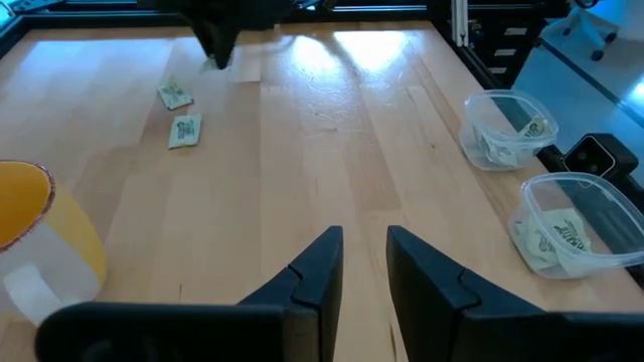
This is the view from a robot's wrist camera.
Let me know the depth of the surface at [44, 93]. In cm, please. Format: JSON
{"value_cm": 43.5}
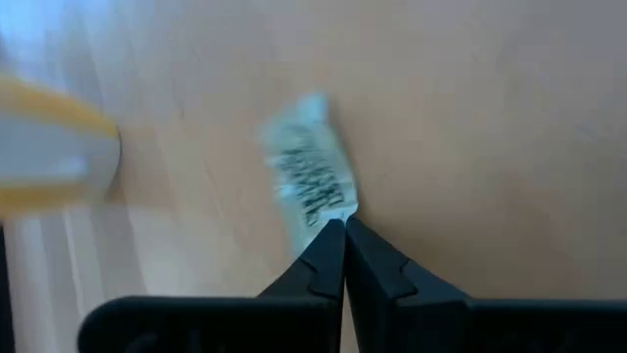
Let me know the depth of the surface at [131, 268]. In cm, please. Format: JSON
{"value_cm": 19.9}
